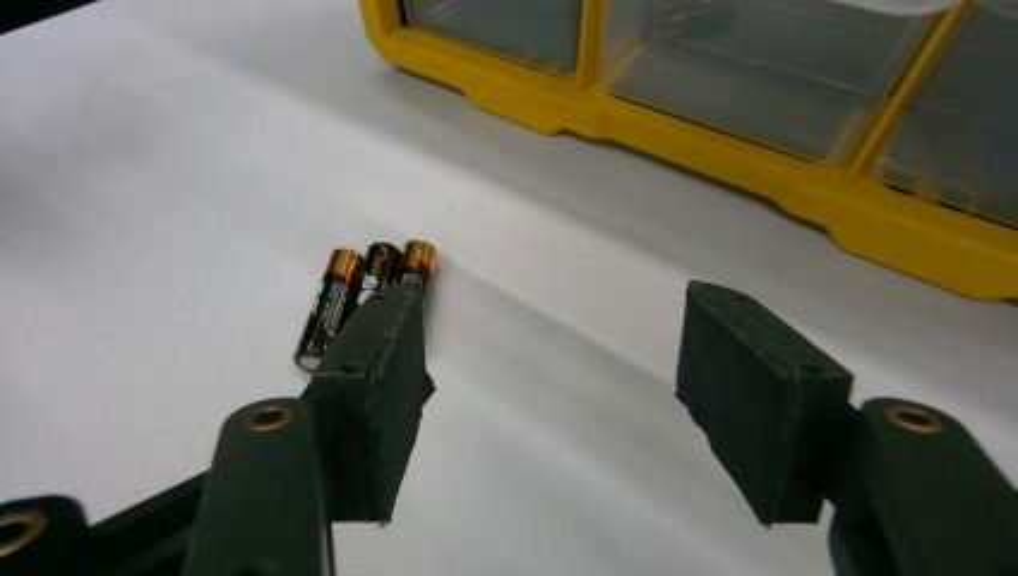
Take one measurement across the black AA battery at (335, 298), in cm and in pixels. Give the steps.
Real size ≈ 4.9 cm
Edges: (309, 371), (353, 251)
Apparent size = sqrt((353 - 309)^2 + (371 - 251)^2) = 128 px
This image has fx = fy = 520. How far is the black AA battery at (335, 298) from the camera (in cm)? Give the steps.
Distance = focal length * real size / apparent size = 520 * 4.9 / 128 = 19.9 cm
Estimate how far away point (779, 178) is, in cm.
21.1
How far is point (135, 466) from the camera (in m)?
0.163
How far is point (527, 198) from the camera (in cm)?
23.6
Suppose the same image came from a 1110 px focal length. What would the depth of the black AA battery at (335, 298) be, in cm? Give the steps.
Distance = focal length * real size / apparent size = 1110 * 4.9 / 128 = 42.5 cm
